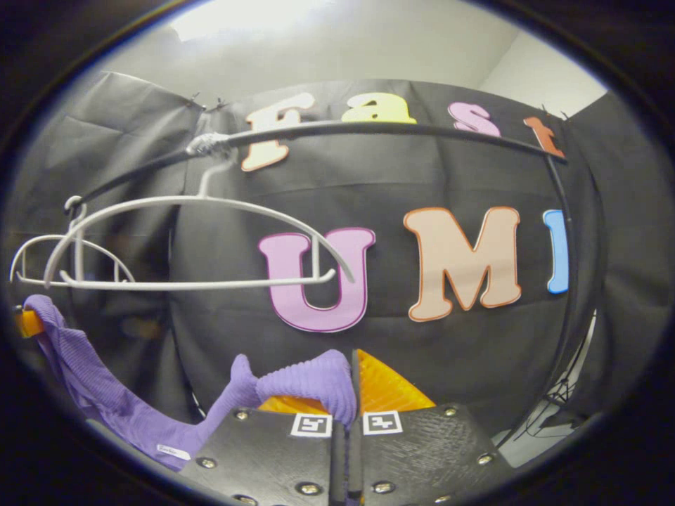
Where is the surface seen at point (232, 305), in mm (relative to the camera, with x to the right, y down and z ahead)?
(-251, 140, 483)

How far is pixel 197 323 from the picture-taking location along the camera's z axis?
48.3cm

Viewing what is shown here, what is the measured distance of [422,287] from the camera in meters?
0.507

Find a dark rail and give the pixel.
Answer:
(384, 130)

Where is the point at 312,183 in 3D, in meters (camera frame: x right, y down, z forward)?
(-0.069, -0.219, 0.594)

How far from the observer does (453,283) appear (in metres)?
0.498

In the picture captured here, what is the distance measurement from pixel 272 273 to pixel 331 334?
0.215 m

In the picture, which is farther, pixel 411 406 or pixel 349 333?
pixel 349 333

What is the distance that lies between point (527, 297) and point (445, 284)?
0.912 feet

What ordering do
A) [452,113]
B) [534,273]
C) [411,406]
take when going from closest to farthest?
1. [411,406]
2. [534,273]
3. [452,113]

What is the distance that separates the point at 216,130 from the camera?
27.94 inches

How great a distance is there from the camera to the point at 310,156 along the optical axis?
2.006ft

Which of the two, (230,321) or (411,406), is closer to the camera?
(411,406)

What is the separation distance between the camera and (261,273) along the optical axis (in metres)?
0.483

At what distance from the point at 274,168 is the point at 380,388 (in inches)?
26.53

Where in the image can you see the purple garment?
(307, 383)

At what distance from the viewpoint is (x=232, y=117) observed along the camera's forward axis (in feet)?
2.340

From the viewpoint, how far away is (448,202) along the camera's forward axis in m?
0.537

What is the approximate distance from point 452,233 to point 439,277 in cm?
12.8

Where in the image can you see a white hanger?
(195, 242)
